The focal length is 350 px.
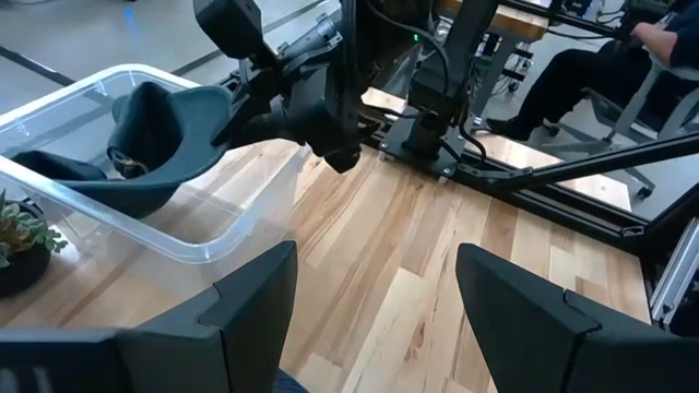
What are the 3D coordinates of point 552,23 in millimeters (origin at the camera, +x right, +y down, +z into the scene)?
(795, -699, 1389)

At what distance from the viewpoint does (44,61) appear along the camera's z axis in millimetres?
2097

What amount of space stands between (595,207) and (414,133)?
1.015ft

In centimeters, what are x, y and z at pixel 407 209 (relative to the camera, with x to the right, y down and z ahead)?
(8.3, 1.4, 52.3)

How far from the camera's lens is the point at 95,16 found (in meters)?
2.574

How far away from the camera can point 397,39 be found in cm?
27.0

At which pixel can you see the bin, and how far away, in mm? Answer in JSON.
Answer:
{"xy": [164, 236], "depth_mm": 253}

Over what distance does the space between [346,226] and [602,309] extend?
0.418 m

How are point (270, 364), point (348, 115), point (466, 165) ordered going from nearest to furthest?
point (270, 364), point (348, 115), point (466, 165)

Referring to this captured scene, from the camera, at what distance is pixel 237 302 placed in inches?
2.61

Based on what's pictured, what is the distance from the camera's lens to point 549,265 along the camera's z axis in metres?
0.490

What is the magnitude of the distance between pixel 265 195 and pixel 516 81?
2.642 metres

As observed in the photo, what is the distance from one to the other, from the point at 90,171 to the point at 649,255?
2.352ft

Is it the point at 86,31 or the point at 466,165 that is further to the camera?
the point at 86,31

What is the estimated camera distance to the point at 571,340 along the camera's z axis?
61 mm

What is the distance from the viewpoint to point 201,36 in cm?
263.1

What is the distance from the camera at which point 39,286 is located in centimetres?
36.4

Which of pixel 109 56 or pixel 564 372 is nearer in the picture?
pixel 564 372
